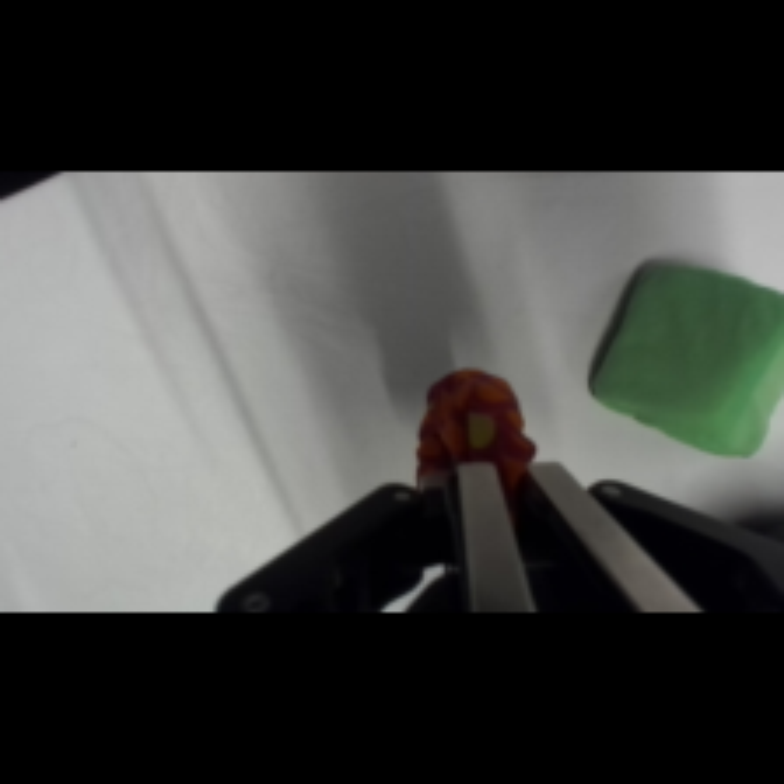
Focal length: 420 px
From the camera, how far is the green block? The camera is separated from the green block by 20.2 cm.
